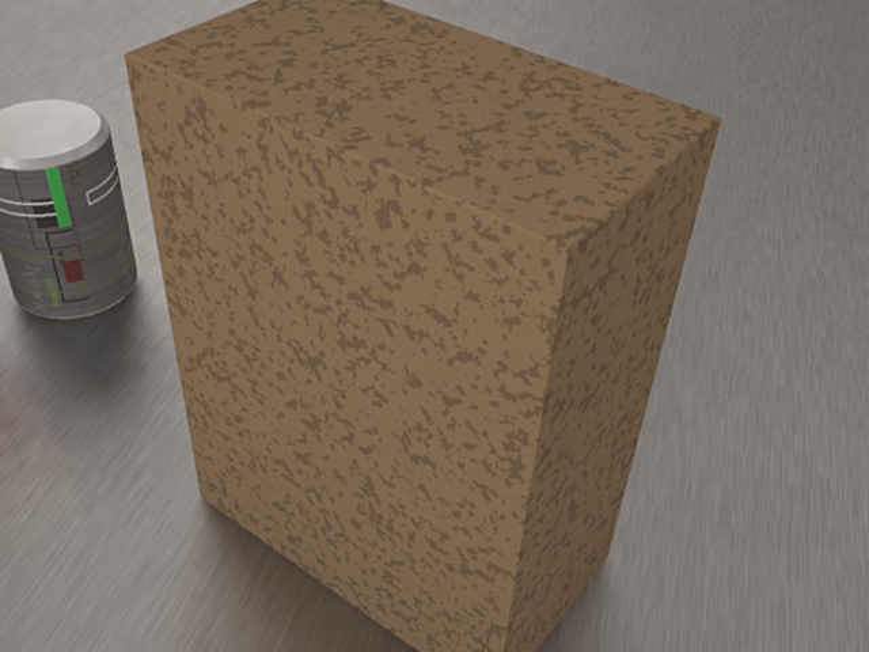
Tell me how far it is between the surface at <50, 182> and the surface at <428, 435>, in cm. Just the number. 29.6
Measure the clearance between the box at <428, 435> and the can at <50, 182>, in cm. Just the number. 14.8
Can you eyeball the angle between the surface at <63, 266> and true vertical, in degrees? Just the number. 0
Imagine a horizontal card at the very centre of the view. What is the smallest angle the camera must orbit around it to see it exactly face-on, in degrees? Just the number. 50
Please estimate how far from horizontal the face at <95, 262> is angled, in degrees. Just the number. 90
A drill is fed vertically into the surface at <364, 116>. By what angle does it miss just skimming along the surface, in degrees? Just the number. 90
